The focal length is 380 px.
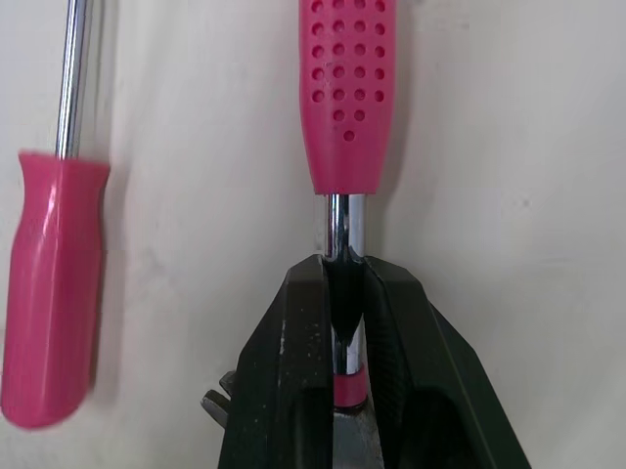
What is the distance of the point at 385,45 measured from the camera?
80 mm

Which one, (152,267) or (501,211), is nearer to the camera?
(501,211)

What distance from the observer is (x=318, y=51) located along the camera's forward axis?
0.081 m

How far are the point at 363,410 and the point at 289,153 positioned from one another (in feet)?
0.224

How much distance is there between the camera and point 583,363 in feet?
0.317

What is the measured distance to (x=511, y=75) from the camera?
0.290 feet

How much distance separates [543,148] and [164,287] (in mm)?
110

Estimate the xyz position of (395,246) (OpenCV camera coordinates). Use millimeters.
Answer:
(21, 2, 100)

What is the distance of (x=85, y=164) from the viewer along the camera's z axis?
10.7 cm

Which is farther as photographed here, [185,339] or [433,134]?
[185,339]

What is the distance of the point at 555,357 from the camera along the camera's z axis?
0.098 metres

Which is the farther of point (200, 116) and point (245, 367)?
point (200, 116)

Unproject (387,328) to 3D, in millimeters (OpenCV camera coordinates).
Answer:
(13, 17, 70)

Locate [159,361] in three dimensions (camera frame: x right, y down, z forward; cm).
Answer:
(-4.9, 3.9, 12.1)

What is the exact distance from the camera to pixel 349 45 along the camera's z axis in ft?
0.259

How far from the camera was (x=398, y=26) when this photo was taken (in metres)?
0.088

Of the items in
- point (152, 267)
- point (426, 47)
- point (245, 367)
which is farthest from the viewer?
point (152, 267)

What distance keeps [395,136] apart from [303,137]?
0.023m

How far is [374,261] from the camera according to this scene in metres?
0.093

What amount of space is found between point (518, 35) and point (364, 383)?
0.091 metres

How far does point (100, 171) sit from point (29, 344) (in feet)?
0.179

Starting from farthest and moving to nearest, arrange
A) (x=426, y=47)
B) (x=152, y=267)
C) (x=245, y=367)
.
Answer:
(x=152, y=267) → (x=426, y=47) → (x=245, y=367)

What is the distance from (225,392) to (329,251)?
0.058 m
